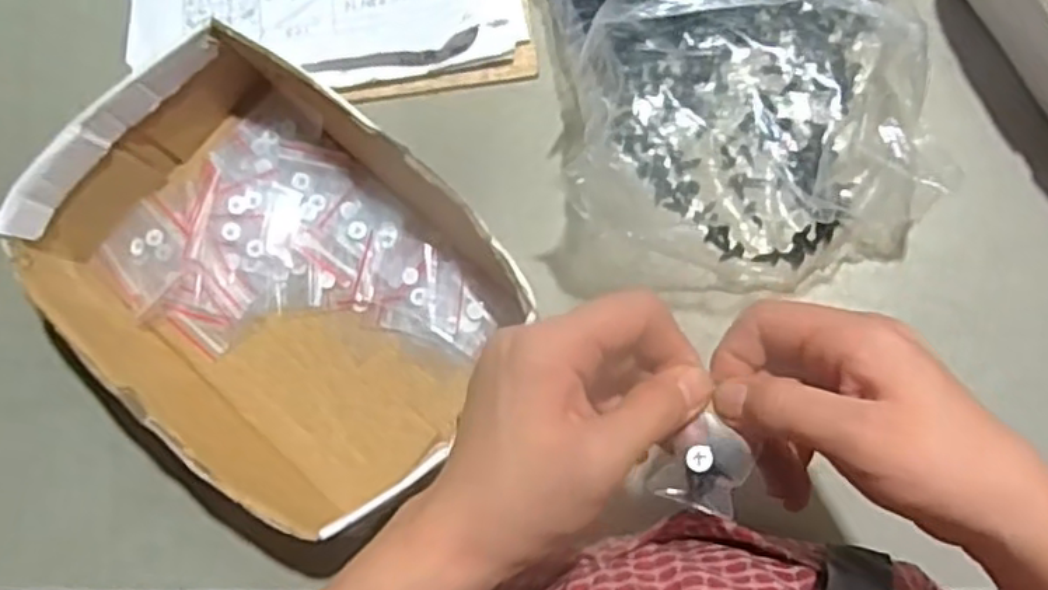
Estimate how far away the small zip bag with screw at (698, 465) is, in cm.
34.6
